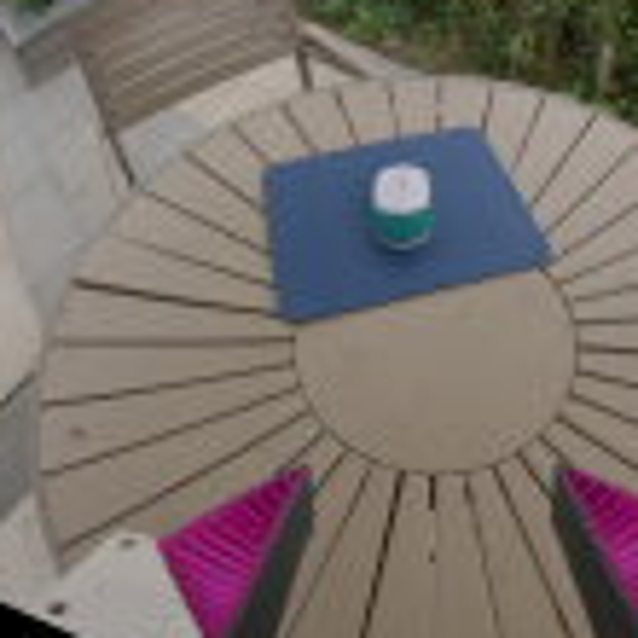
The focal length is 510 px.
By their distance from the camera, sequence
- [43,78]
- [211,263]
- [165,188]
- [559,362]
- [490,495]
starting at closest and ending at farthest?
1. [490,495]
2. [559,362]
3. [211,263]
4. [165,188]
5. [43,78]

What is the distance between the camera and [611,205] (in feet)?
1.523

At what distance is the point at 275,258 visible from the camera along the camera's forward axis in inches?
19.06

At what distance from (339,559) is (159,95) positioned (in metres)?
0.933

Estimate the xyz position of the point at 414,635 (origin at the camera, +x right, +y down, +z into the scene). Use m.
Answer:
(0.053, 0.221, 0.298)

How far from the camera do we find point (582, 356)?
385 millimetres

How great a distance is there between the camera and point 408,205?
0.446 meters

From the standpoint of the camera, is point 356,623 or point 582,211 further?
point 582,211

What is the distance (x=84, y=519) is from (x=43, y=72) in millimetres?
2977

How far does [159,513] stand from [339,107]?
0.513 m

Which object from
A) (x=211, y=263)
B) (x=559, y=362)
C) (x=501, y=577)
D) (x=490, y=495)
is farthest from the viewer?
(x=211, y=263)

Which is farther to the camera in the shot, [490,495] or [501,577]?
[490,495]

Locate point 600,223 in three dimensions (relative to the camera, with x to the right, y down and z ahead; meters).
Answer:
(0.283, -0.097, 0.454)

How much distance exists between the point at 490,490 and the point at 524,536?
4.5 centimetres

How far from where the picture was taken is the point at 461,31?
1.775 m

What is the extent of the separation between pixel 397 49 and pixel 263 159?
174.6cm

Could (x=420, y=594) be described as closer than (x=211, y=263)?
Yes

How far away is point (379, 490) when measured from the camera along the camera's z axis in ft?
1.178

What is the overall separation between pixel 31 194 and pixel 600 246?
2132 mm

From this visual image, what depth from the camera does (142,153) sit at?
6.015ft

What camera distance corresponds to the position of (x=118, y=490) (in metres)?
0.387

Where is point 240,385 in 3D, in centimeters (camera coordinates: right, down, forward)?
(-6.7, 5.6, 42.2)

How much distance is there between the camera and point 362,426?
388 millimetres
